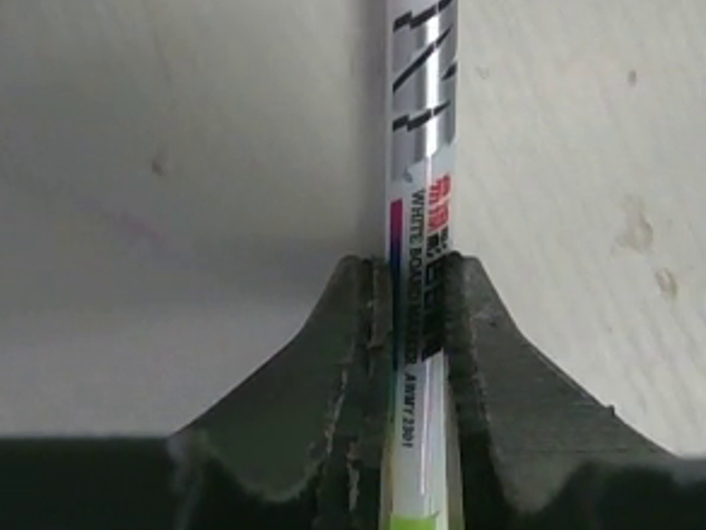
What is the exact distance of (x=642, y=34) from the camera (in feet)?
0.486

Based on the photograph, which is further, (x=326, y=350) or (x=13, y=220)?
(x=13, y=220)

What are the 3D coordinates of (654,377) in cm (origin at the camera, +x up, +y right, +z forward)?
(-2.1, 5.6, 17.6)

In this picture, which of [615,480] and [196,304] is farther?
[196,304]

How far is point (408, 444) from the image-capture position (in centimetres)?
16.1

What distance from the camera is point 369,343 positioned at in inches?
4.40

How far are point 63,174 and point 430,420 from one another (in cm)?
7.0

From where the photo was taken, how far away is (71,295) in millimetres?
145

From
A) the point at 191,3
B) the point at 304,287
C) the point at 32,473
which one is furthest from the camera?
the point at 304,287

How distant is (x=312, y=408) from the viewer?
8.8cm

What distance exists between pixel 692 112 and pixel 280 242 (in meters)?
0.073

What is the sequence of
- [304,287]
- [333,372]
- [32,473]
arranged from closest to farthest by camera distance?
[32,473], [333,372], [304,287]

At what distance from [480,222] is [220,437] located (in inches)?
3.27

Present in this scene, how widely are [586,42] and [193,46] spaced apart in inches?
2.42

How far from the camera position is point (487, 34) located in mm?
143

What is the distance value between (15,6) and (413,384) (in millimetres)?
81

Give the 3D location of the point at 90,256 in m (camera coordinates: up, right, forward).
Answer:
(0.002, -0.039, 0.143)

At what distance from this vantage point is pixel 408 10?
126 millimetres

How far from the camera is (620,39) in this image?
148 mm

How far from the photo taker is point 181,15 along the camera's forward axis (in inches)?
5.19

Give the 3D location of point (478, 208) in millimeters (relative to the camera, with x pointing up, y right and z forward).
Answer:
(9, 21, 154)

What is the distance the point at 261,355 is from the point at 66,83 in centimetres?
5.3

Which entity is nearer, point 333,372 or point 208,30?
point 333,372
